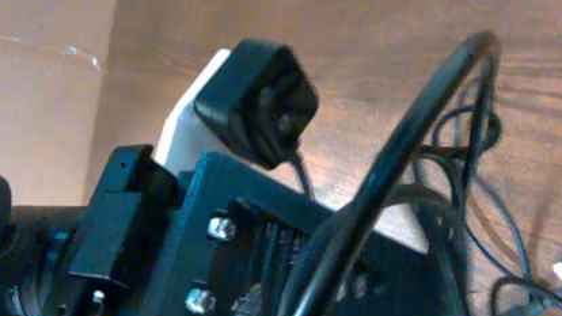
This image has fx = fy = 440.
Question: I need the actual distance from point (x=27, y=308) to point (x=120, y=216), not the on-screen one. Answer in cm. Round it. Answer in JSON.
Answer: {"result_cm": 7}

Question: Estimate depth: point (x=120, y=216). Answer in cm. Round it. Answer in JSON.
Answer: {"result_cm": 14}

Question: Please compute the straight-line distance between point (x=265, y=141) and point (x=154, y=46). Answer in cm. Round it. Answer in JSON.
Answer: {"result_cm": 56}

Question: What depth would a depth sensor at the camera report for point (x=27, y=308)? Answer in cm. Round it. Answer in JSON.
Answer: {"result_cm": 17}

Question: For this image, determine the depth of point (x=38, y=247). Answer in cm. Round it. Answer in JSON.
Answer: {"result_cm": 17}

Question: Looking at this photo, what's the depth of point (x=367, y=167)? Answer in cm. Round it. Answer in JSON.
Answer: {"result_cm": 35}

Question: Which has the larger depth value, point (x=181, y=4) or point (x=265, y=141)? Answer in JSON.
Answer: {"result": "point (x=181, y=4)"}

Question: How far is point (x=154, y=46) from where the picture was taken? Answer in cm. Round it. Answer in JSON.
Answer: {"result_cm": 69}

